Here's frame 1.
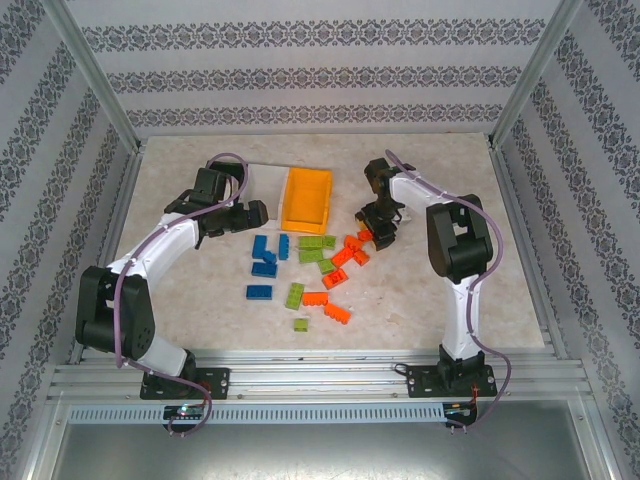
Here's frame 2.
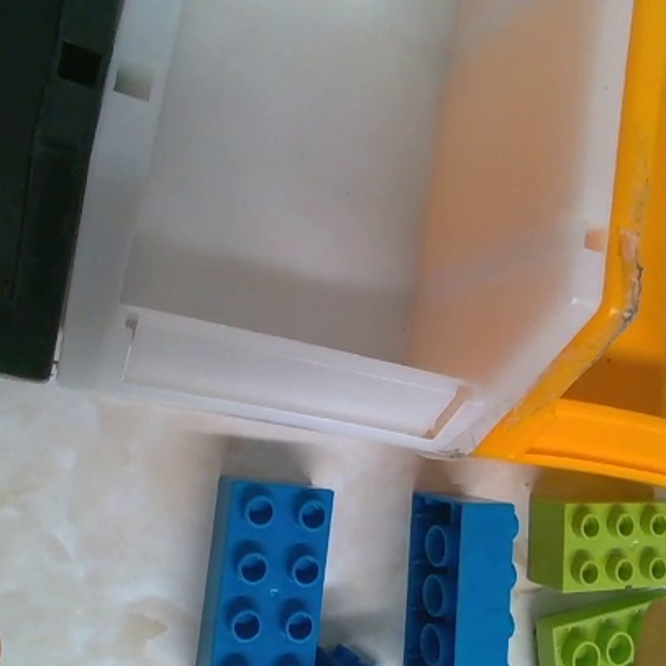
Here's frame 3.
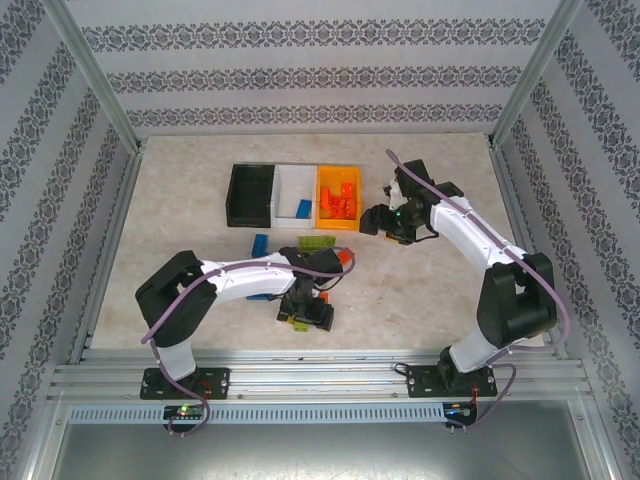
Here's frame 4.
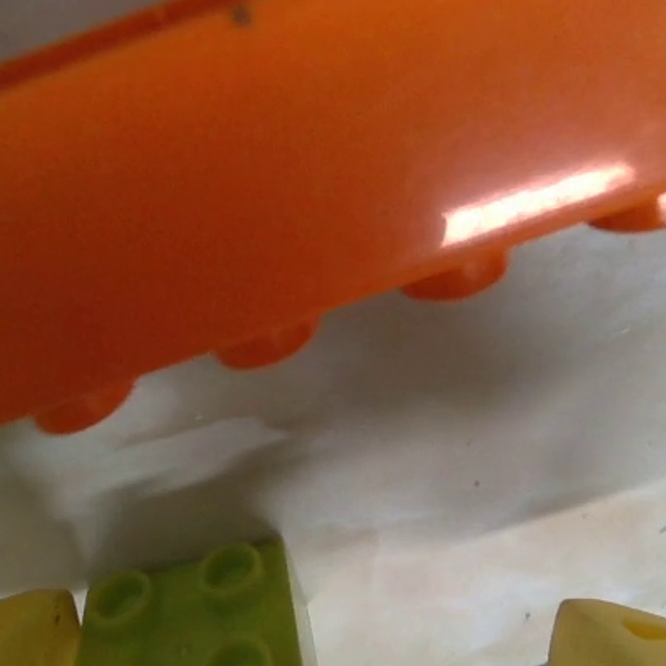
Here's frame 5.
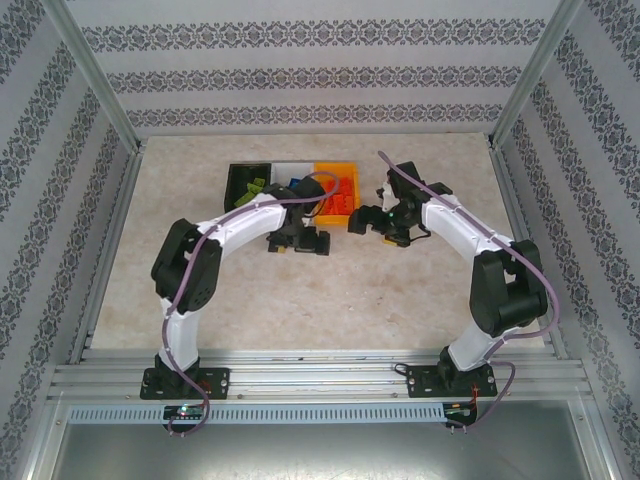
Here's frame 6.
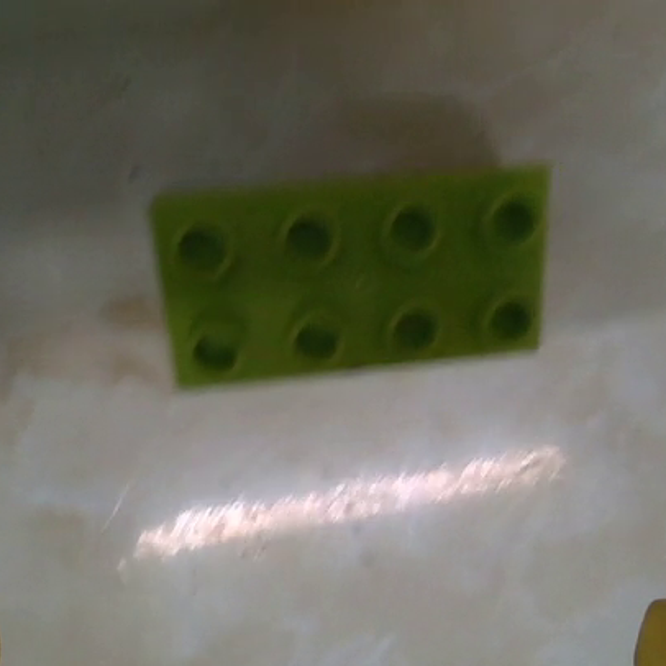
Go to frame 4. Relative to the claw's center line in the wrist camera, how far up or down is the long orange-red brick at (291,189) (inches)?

Should be 2.6 inches up.

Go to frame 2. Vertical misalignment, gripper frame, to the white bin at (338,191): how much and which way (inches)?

Nudge it 1.4 inches up.

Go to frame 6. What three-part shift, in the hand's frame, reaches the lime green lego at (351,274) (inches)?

0.2 inches to the right, 1.7 inches up and 1.2 inches forward, gripper frame.

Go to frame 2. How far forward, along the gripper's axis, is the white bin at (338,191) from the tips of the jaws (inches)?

The white bin at (338,191): 6.2 inches.

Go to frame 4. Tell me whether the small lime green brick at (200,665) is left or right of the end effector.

I'm going with left.

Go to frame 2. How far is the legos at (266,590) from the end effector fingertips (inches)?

The gap is 3.8 inches.

